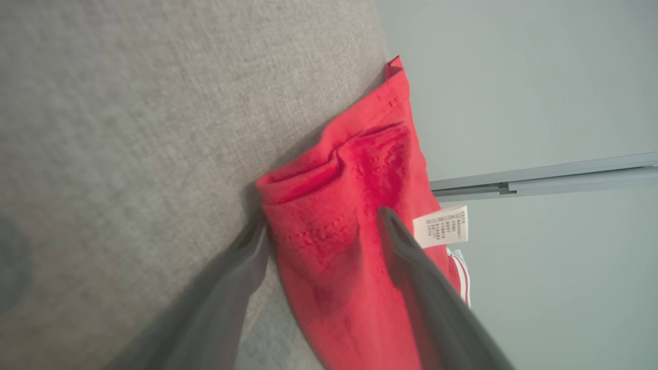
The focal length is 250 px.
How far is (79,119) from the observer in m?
0.05

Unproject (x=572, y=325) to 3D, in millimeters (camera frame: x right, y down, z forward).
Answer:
(685, 406, 662)

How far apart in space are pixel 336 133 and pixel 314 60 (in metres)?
0.04

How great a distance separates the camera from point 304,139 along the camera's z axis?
0.11 m

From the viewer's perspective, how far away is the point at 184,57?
0.07m

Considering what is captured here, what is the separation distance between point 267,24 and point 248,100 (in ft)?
0.12

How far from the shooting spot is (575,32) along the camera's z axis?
0.40 metres

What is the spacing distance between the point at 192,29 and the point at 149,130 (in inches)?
1.35

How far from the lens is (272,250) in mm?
90

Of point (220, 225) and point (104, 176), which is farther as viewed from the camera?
point (220, 225)

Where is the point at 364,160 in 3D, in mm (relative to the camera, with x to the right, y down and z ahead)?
(19, -10, 130)

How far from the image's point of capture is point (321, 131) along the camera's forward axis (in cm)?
12.0

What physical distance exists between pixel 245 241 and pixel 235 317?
0.02m

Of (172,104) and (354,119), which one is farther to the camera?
(354,119)

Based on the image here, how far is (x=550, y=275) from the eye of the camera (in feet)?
2.06

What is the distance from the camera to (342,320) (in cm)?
10.3

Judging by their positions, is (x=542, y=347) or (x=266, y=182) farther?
(x=542, y=347)
